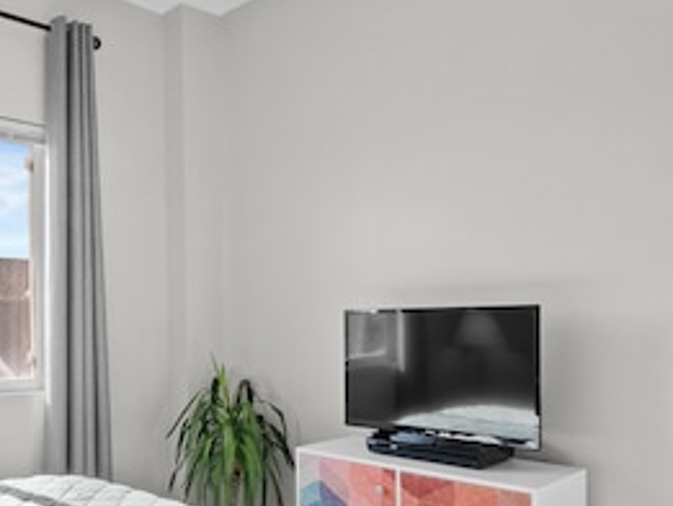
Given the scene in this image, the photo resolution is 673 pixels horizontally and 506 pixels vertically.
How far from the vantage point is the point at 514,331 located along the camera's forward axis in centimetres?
259

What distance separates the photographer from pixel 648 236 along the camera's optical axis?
256cm

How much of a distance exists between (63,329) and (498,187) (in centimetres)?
187

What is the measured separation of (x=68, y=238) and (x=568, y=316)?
204cm

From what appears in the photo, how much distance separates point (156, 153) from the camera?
12.3 ft

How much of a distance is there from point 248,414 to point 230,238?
3.11 ft

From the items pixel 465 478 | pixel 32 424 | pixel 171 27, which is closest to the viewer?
pixel 465 478

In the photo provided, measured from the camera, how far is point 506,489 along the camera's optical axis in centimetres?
234

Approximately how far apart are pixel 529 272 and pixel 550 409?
481 mm

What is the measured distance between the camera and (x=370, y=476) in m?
2.67

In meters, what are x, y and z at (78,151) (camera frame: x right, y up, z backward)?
(-1.16, 0.45, -3.28)

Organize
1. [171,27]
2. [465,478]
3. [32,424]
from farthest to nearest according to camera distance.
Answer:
[171,27] > [32,424] > [465,478]

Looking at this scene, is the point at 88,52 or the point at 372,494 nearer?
the point at 372,494

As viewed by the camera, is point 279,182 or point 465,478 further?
point 279,182

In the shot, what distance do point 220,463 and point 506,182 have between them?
66.1 inches

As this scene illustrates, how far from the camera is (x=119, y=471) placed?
3.43m

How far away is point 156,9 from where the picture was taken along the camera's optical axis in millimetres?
3820

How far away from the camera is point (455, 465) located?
2581 mm

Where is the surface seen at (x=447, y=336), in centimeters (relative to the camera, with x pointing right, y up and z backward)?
(38, -30, -275)

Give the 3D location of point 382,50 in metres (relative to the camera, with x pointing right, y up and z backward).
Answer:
(0.17, 0.84, -3.31)

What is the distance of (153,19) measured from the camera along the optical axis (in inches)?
151

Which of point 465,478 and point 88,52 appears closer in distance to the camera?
point 465,478

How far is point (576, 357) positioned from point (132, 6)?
2.62 metres
